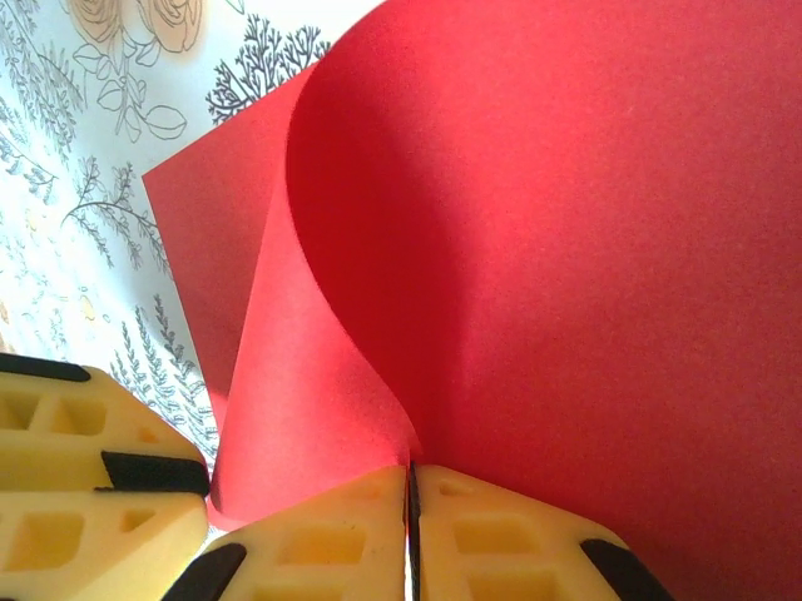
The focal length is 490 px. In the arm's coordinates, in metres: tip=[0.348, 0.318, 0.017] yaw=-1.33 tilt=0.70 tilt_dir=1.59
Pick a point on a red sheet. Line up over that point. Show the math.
Red sheet: at (541, 194)
Going straight down, the gripper lands at: (425, 474)
Gap right in the picture ≈ 0.021 m
Gap up in the picture ≈ 0.056 m
Picture right, in the arm's axes = (cos(yaw), sin(yaw)) = (cos(-1.33), sin(-1.33)) = (0.238, -0.971)
Picture up, in the arm's axes = (-sin(yaw), cos(yaw)) = (0.971, 0.238)
Move = gap right × picture right + gap up × picture up = 0.021 × (0.238, -0.971) + 0.056 × (0.971, 0.238) = (0.059, -0.007) m
Target = tip + move = (0.348, 0.318) + (0.059, -0.007) = (0.407, 0.311) m
Length of the move = √(0.059² + (-0.007)²) = 0.059 m
Lined up to begin with (within 0.02 m)? 0.059 ≥ 0.02, so no
